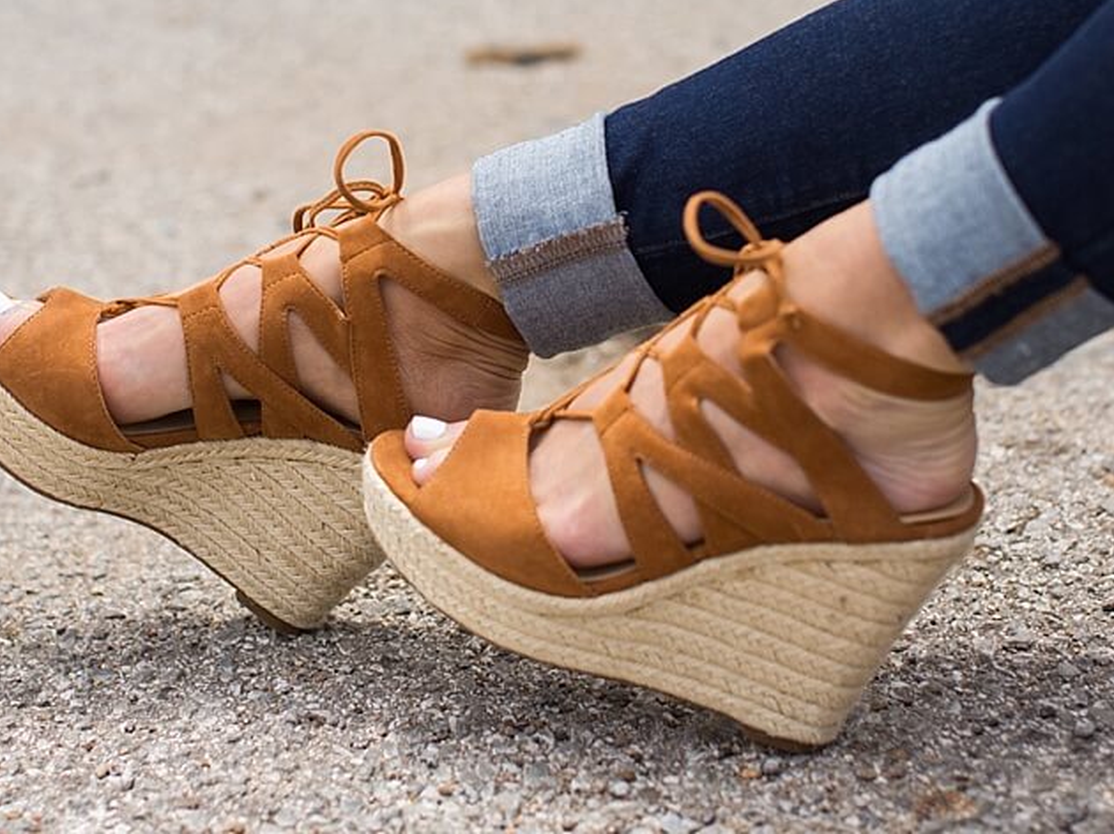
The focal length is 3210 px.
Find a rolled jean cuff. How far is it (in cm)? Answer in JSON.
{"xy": [982, 257], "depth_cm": 112.1}
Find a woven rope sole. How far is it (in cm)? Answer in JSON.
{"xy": [702, 621], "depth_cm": 122.0}
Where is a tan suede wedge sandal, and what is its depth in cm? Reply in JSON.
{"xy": [754, 553], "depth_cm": 120.9}
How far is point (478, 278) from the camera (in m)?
1.30
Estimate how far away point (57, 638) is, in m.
1.39
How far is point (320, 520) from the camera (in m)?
1.34
